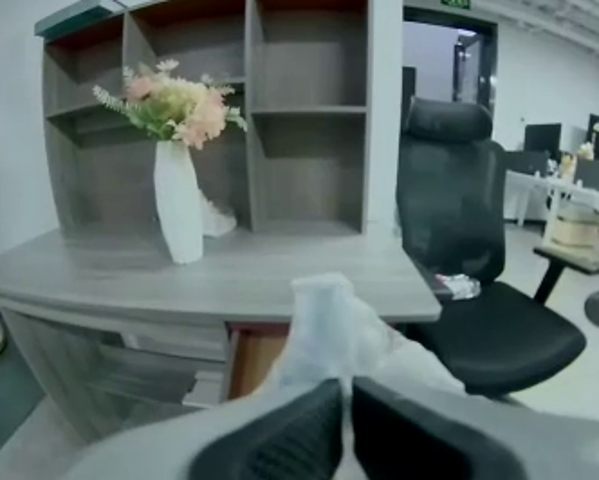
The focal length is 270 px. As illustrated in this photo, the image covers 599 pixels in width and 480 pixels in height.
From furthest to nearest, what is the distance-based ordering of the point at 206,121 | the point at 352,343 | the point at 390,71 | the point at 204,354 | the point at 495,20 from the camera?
the point at 495,20 → the point at 204,354 → the point at 390,71 → the point at 206,121 → the point at 352,343

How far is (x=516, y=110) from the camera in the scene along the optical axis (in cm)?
248.0

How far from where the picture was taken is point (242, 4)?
0.52 meters

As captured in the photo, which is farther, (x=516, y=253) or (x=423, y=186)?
(x=516, y=253)

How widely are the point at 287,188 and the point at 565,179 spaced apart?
8.401 ft

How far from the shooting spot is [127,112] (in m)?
0.38

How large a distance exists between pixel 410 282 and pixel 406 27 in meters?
3.86

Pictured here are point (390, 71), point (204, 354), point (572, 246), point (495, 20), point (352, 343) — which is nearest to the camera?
point (352, 343)

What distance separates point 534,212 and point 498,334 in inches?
132.99

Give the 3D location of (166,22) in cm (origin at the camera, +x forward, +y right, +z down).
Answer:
(57.3, -35.7, -55.5)

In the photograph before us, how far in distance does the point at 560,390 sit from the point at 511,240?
7.052ft

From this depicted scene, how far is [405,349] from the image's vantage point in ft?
0.39

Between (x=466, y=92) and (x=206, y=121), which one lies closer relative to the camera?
(x=206, y=121)

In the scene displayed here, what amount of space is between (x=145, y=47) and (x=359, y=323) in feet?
2.69

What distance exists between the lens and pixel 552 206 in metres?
1.83

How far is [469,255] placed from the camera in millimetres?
887

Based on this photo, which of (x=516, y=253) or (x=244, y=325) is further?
(x=516, y=253)

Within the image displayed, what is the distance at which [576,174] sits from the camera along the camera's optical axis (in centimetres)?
153.0

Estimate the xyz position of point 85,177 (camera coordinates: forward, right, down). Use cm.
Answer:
(75.8, -68.0, -19.5)

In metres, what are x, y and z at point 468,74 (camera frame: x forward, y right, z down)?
(2.764, 2.087, -2.146)

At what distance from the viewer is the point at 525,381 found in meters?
0.47

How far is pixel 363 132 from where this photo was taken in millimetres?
565

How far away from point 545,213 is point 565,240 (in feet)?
4.53
